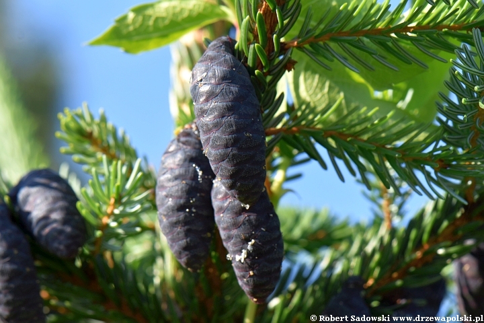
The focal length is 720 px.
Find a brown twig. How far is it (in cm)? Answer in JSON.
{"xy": [104, 225], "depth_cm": 24.6}
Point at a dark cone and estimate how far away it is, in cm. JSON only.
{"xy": [229, 120], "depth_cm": 18.3}
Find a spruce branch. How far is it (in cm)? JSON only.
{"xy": [100, 144], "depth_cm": 27.7}
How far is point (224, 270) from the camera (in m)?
0.244
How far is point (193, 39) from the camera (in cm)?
30.0
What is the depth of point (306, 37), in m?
0.203
